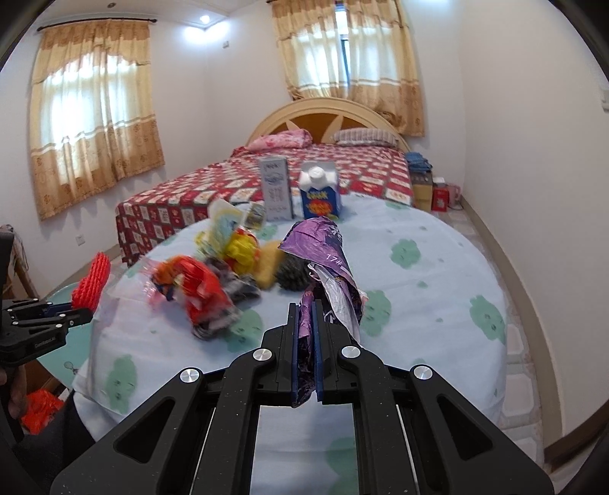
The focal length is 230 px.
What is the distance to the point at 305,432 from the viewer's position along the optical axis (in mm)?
121

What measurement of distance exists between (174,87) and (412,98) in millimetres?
2730

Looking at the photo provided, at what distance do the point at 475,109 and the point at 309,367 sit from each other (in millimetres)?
2430

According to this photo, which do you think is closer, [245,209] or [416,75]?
[245,209]

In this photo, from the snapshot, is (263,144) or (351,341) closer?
(351,341)

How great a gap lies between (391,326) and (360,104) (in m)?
2.52

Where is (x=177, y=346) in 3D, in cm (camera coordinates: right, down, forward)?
(-12.9, 10.1, 20.6)

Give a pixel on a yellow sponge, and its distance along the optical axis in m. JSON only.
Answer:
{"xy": [268, 262], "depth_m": 0.301}

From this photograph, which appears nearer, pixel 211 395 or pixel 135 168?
pixel 211 395

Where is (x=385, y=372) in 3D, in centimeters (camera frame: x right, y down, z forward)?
(2.5, 3.7, 6.0)

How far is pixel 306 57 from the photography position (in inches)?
79.11

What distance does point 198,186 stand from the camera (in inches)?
39.68

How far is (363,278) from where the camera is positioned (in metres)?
0.28

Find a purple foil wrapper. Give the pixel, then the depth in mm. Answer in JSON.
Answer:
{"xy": [324, 255], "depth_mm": 156}

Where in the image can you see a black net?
(293, 274)

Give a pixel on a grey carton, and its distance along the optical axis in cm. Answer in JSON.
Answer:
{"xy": [275, 194], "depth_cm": 45.9}

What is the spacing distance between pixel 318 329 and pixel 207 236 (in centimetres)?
20.5

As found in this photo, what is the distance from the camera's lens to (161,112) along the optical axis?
2023 millimetres

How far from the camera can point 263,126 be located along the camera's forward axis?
2575 mm

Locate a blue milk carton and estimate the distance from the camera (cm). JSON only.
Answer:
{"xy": [318, 196], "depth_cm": 44.2}

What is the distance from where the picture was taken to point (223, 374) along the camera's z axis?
0.218ft

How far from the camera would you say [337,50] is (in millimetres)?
1851
